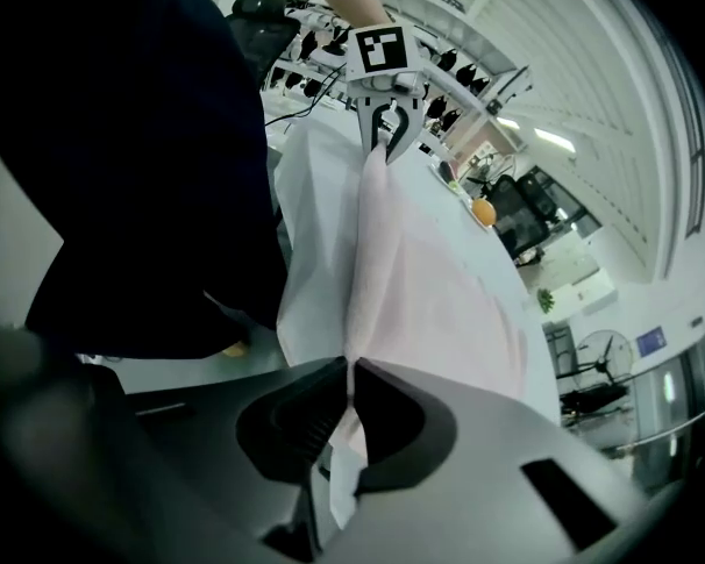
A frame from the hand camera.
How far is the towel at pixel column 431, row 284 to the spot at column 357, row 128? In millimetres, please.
460
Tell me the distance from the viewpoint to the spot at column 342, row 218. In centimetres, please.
19.0
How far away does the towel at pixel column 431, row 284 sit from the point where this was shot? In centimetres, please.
20.7
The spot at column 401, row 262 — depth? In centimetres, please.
20.0
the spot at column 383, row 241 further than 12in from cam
No
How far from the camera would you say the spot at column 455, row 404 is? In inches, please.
2.2
